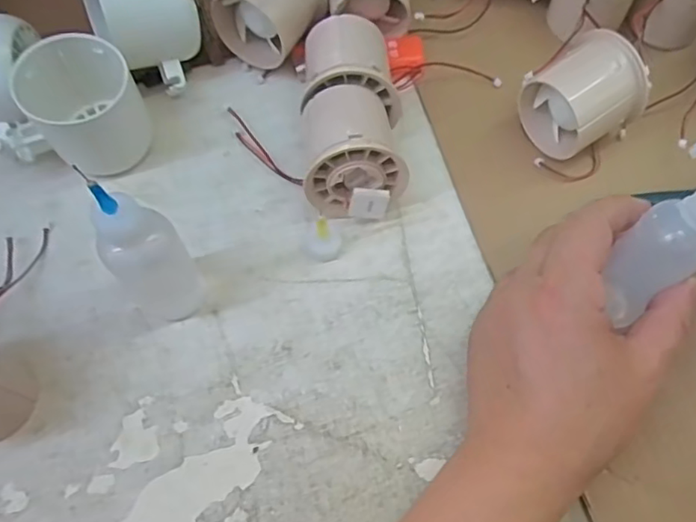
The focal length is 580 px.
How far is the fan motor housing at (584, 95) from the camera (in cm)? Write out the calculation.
Endpoints: (528, 138), (637, 51)
True size ≈ 8.1 cm
Apparent size = √((637 − 528)² + (138 − 51)²) = 139 px
Distance = focal length × true size ÷ apparent size = 580 × 8.1 ÷ 139 = 33.8 cm
